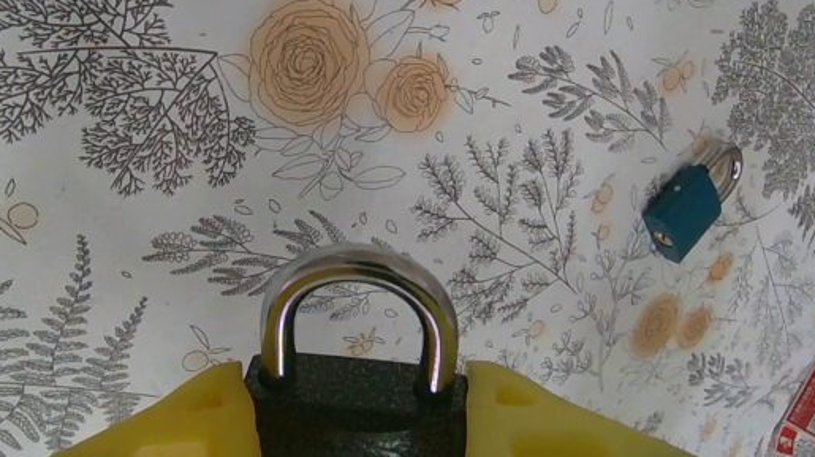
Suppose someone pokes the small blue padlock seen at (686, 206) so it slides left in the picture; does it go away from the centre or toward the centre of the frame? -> toward the centre
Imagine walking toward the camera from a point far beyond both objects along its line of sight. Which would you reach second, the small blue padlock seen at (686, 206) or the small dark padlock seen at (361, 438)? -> the small dark padlock
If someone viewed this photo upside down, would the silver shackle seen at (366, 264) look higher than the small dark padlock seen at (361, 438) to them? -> no
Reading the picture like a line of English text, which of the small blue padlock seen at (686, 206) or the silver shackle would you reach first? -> the silver shackle
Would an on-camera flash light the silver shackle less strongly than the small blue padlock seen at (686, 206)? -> no
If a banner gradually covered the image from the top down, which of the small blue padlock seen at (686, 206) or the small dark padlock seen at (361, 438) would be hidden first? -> the small blue padlock
